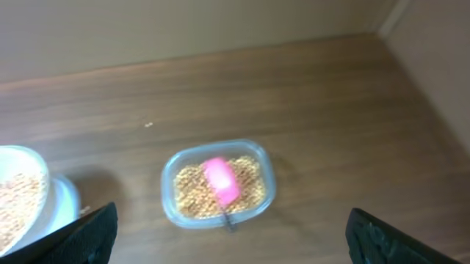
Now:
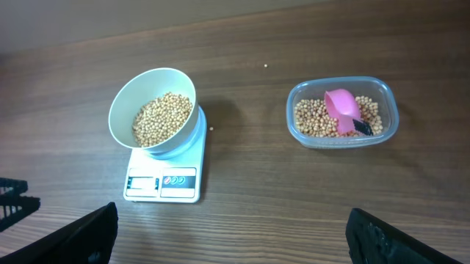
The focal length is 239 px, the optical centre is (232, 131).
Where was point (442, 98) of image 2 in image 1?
[314, 149]
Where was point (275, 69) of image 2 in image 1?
[159, 128]
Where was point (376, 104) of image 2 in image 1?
[254, 167]
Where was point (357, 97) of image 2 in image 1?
[237, 161]
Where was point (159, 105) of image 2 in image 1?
[1, 195]
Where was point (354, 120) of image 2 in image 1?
[231, 193]
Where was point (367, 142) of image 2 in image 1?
[248, 216]
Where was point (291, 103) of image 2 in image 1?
[167, 177]
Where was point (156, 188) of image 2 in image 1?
out of view
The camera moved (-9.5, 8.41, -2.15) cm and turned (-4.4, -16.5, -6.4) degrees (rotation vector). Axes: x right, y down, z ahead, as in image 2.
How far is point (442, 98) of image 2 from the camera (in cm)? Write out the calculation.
Match in image 1: (314, 149)
Lens distortion: small
Without the rotation = (314, 149) rotated by (4.4, 16.5, 6.4) degrees = (399, 147)
Disparity in y = 147 - 98 = 49 px
Pixels from centre = 147 - 131 = 16 px
Depth = (focal length · move down - pixels from centre · move ahead) / disparity = (239 · 8.41 - 16 · (-2.15)) / 49 = (2009.99 - (-34.4)) / 49 = 2044.39 / 49 = 41.7 cm
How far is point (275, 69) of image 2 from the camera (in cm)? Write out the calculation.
Match in image 1: (159, 128)
Lens distortion: small
Without the rotation = (159, 128) rotated by (4.4, 16.5, 6.4) degrees = (231, 106)
Disparity in x = 231 - 275 = -44 px
Pixels from centre = 231 - 232 = -1 px
Depth = (focal length · move right - pixels from centre · move ahead) / disparity = (239 · (-9.5) - (-1) · (-2.15)) / (-44) = (-2270.5 - 2.15) / (-44) = -2272.65 / (-44) = 51.7 cm
